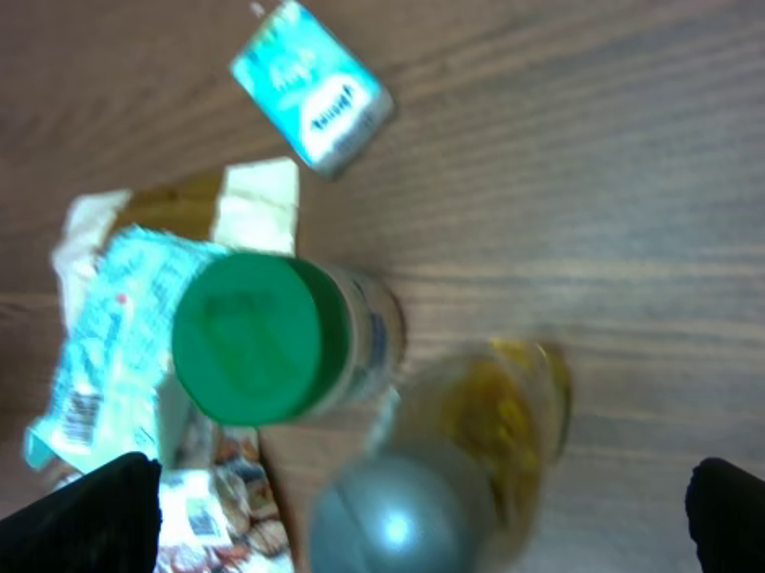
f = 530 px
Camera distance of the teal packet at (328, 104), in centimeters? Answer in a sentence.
From the lens, the teal packet at (328, 104) is about 25.4 cm away.
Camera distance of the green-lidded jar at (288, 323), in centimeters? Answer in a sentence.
From the lens, the green-lidded jar at (288, 323) is about 18.7 cm away.
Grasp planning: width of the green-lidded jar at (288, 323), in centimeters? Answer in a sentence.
For the green-lidded jar at (288, 323), the width is 5.8 cm.
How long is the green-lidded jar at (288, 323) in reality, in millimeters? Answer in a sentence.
At its longest, the green-lidded jar at (288, 323) measures roughly 96 mm.
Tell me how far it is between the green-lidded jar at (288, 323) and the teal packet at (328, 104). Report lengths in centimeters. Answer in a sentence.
The actual distance between the green-lidded jar at (288, 323) and the teal packet at (328, 104) is close to 12.1 cm.
